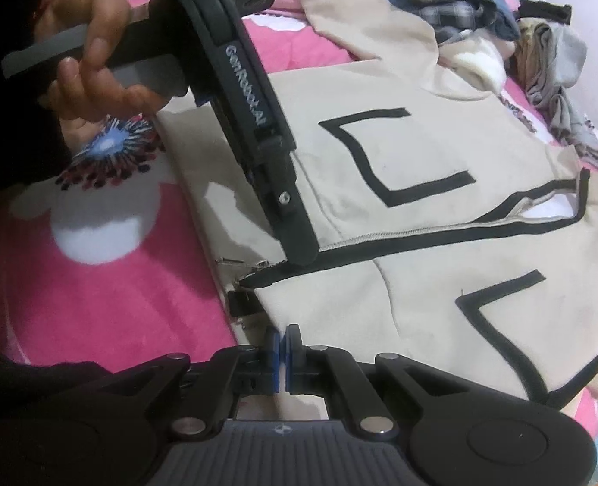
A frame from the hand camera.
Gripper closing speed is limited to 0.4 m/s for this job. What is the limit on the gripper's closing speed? 0.4 m/s
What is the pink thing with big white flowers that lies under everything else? A flowered blanket or bedspread
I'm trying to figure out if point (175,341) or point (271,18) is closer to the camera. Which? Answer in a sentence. Weighing point (175,341) against point (271,18) for camera distance, the nearer is point (175,341).
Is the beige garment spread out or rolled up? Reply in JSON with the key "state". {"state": "spread out"}
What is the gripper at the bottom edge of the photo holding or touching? Its closed tips seem to be at the edge of the beige garment, near the end of its black-trimmed front.
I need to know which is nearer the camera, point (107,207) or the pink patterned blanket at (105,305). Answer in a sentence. The nearer to the camera, of point (107,207) and the pink patterned blanket at (105,305), is the pink patterned blanket at (105,305).
